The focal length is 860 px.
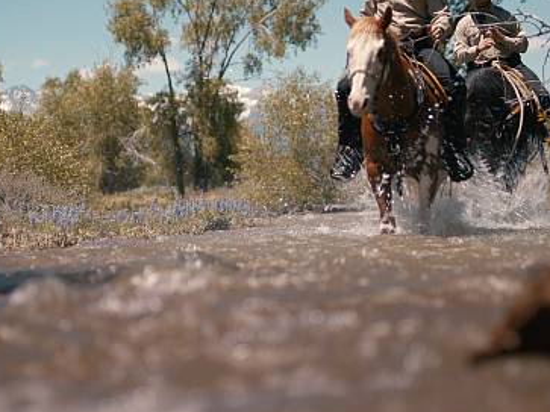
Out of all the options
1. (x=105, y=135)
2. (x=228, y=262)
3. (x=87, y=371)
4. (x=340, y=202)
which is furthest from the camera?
(x=105, y=135)

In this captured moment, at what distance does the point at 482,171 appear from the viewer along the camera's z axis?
12557mm

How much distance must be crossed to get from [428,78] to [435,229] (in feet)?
6.26

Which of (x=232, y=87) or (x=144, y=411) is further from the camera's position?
(x=232, y=87)

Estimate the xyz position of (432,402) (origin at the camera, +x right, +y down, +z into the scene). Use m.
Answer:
(0.47, 0.58, 2.51)

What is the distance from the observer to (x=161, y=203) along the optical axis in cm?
2294

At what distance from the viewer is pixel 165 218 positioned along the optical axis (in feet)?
54.4

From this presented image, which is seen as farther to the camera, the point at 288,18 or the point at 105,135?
the point at 105,135

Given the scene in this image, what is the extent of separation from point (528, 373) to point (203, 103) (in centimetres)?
4825

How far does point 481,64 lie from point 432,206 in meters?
2.89

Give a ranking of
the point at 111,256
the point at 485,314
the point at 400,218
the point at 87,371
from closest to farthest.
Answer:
the point at 87,371
the point at 485,314
the point at 111,256
the point at 400,218

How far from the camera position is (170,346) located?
3.65 meters

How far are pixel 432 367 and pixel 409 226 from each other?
818 centimetres

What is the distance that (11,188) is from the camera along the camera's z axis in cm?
1877

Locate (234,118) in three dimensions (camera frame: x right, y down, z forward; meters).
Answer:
(-2.45, -5.20, 52.02)

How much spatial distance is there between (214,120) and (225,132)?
122 cm

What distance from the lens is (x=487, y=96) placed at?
1241 cm

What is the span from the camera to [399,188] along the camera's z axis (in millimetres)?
11103

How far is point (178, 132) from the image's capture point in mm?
52533

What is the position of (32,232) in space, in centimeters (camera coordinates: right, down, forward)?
(-344, 38, 1222)

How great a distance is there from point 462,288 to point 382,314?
2.86ft

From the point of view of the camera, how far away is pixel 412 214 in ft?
36.6
